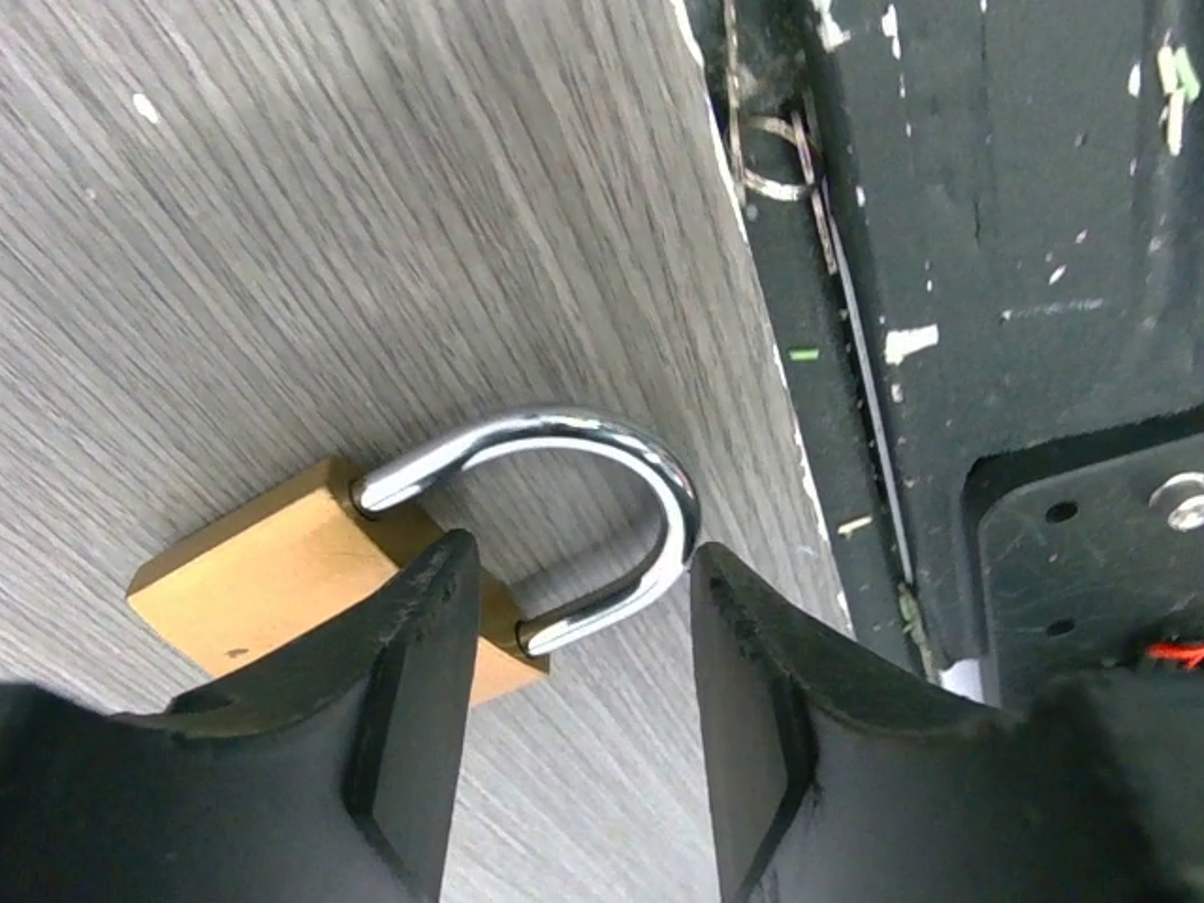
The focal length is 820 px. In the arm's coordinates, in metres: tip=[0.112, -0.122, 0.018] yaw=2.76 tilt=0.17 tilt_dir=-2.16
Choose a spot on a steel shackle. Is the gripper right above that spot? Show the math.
Steel shackle: pixel (535, 427)
Where the gripper would land: (577, 511)
Gap right in the picture ≈ -0.006 m
Gap up in the picture ≈ 0.027 m
Picture right, in the arm's axes = (cos(yaw), sin(yaw)) = (cos(2.76), sin(2.76)) = (-0.928, 0.372)
Picture up, in the arm's axes = (-sin(yaw), cos(yaw)) = (-0.372, -0.928)
Move = gap right × picture right + gap up × picture up = -0.006 × (-0.928, 0.372) + 0.027 × (-0.372, -0.928) = (-0.004, -0.027) m
New position = tip + move = (0.112, -0.122) + (-0.004, -0.027) = (0.108, -0.149) m
Distance to move = √((-0.004)² + (-0.027)²) = 0.027 m
Lined up (within 0.02 m)? 0.027 ≥ 0.02, so no
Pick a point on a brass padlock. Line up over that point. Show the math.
Brass padlock: pixel (301, 554)
Where the gripper would land: (577, 511)
Gap right in the picture ≈ -0.047 m
Gap up in the picture ≈ 0.008 m, after correcting for the viewing angle (in raw pixels, the point is below the landing spot)
Picture right, in the arm's axes = (cos(yaw), sin(yaw)) = (cos(2.76), sin(2.76)) = (-0.928, 0.372)
Picture up, in the arm's axes = (-sin(yaw), cos(yaw)) = (-0.372, -0.928)
Move = gap right × picture right + gap up × picture up = -0.047 × (-0.928, 0.372) + 0.008 × (-0.372, -0.928) = (0.041, -0.025) m
New position = tip + move = (0.112, -0.122) + (0.041, -0.025) = (0.153, -0.147) m
Distance to move = √(0.041² + (-0.025)²) = 0.048 m
Lined up already (within 0.02 m)? 0.048 ≥ 0.02, so no
